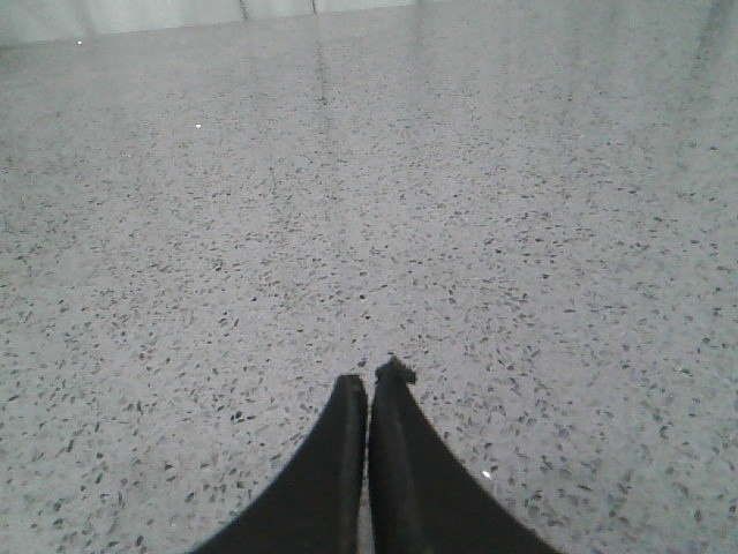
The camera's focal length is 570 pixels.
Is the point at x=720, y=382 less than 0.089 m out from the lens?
No.

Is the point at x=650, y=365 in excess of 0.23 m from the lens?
No.

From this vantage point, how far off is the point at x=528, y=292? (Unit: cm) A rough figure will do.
20 cm.

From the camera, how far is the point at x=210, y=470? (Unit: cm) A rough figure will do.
16 cm.

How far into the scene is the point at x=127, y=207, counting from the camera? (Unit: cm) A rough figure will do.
29 cm.

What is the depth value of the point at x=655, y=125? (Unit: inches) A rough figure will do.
12 in.

